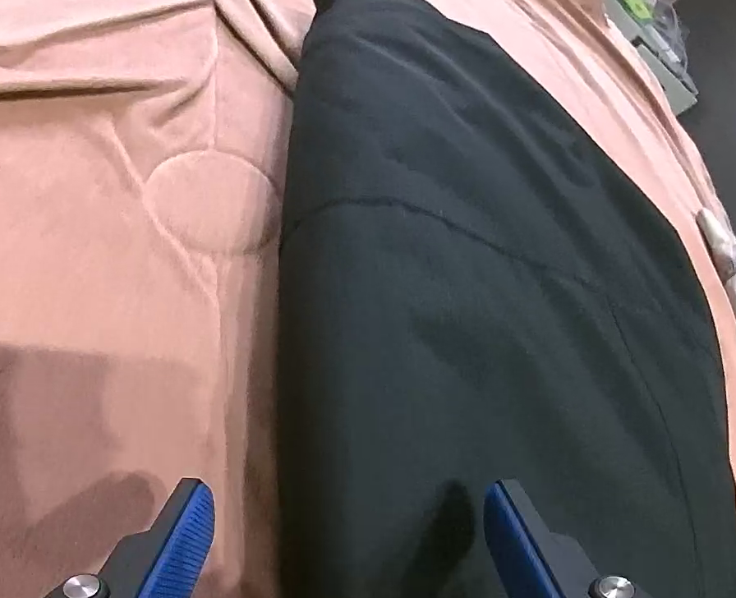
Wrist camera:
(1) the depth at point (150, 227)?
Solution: Around 17 cm.
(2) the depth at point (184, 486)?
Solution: Around 10 cm.
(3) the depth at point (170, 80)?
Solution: Around 21 cm.
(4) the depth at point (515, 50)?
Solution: Around 46 cm.
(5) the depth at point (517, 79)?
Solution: Around 26 cm.
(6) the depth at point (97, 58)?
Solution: Around 19 cm.
